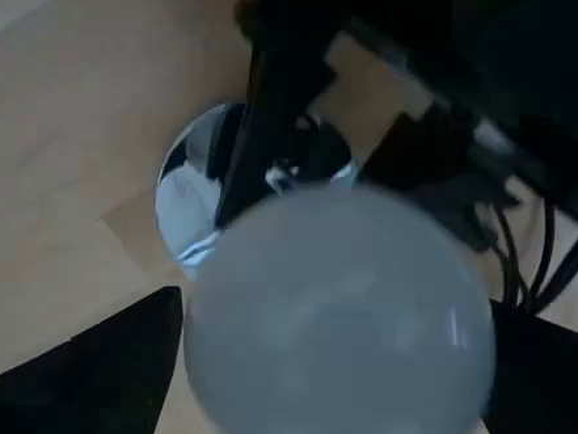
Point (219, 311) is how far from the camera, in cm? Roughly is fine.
8 centimeters
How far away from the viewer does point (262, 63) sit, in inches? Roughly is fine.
4 inches
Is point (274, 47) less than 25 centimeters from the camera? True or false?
True
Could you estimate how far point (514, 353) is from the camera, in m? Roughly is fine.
0.08 meters
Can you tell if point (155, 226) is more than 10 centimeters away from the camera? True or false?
True
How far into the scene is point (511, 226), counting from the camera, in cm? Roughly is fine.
25 centimeters
